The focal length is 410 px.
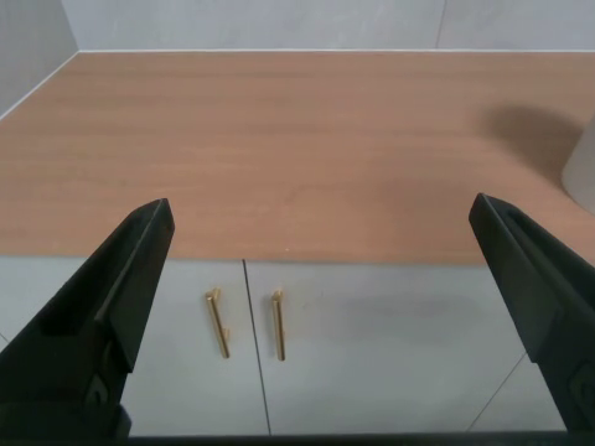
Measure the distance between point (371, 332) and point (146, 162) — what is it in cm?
39.5

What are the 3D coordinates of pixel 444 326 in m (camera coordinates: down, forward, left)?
(0.144, 0.561, -0.203)

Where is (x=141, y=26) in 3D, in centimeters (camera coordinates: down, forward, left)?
(-42.0, 86.2, 33.3)

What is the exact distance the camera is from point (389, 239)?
1.462 feet

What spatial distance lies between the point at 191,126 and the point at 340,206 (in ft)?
0.951

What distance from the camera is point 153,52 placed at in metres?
0.889

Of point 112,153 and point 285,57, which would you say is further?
point 285,57

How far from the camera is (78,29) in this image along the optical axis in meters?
0.863

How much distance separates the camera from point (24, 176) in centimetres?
53.6

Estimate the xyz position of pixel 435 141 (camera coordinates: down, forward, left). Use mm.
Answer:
(-121, 606, -206)

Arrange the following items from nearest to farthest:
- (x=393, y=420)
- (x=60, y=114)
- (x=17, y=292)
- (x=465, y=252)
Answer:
(x=465, y=252)
(x=17, y=292)
(x=60, y=114)
(x=393, y=420)

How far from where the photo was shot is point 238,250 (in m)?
0.436

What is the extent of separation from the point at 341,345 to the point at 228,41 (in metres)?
0.674

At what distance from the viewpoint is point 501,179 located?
537mm

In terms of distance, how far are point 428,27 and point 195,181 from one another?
24.86 inches

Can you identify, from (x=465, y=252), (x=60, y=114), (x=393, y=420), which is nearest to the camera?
(x=465, y=252)

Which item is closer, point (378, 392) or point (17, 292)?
point (17, 292)

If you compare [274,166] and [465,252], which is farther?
[274,166]

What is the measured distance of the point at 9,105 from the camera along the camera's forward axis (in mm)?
683

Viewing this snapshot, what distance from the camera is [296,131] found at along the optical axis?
0.620m

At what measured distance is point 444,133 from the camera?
2.055 feet

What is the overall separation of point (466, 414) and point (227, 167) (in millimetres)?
696

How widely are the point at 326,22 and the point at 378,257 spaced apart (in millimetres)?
617
